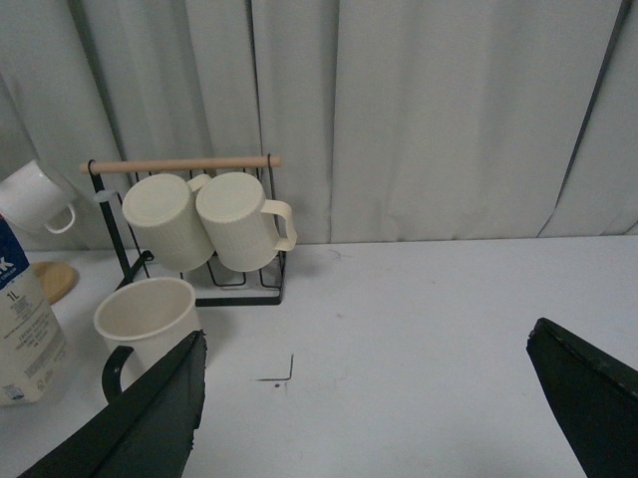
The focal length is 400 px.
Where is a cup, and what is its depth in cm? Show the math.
Position in the image: (32, 198)
Edge pixels: (21, 228), (55, 174)
Apparent span = sqrt((55 - 21)^2 + (228 - 174)^2) = 64 px
Real span: about 7.8 cm
Depth = focal length * real span / apparent span = 400 * 7.8 / 64 = 48.8 cm
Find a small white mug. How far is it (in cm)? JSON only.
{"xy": [158, 206], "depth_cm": 42.5}
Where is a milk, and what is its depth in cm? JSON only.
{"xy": [32, 338], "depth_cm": 35.7}
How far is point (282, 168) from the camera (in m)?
0.560
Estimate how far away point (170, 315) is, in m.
0.443
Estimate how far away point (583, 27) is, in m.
0.454
